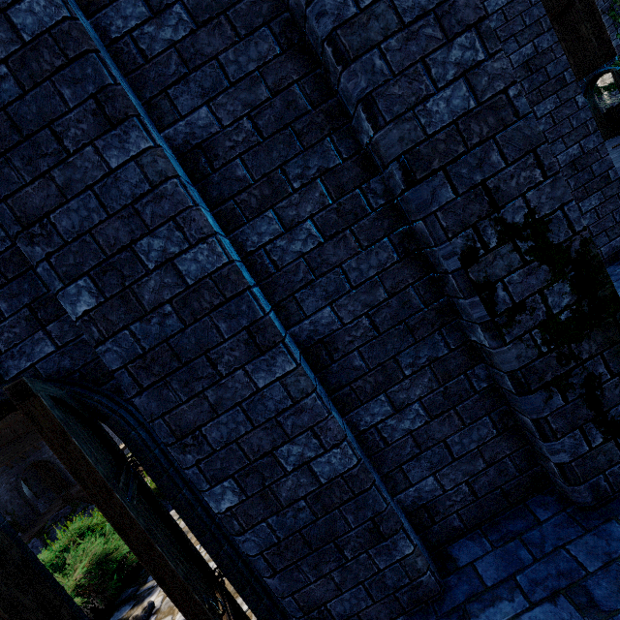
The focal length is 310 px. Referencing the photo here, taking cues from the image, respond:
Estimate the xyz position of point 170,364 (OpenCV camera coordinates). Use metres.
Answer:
(-0.84, 0.33, 1.85)

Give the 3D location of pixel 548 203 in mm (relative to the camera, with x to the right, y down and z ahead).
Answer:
(1401, -623, 1819)

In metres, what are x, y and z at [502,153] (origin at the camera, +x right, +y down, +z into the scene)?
(1.10, -0.90, 1.77)

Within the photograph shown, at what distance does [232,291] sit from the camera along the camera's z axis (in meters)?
1.82

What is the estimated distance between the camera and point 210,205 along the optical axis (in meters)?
2.03

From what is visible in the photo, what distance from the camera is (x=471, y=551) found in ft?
7.47

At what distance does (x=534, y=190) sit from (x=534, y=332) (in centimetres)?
85

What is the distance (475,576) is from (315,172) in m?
2.94

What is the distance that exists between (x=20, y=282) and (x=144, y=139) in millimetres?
1394

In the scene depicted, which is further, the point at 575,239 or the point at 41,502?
the point at 41,502

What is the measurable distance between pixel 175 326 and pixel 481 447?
2318 millimetres

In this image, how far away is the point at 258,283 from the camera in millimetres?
2102

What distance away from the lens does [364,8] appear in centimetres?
166

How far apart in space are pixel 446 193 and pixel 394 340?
39.0 inches

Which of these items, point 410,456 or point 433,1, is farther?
point 410,456

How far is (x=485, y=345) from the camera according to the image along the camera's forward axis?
2014mm

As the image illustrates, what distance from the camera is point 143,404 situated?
1.88m

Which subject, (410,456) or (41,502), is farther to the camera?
(41,502)

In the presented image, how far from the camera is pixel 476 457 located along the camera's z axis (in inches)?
91.2

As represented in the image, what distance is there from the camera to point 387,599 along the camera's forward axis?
2.11 metres

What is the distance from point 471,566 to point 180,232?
297 centimetres

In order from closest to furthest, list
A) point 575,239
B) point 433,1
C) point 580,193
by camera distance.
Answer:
point 433,1, point 575,239, point 580,193

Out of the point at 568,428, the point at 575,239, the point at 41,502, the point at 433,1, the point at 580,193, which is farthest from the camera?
the point at 41,502
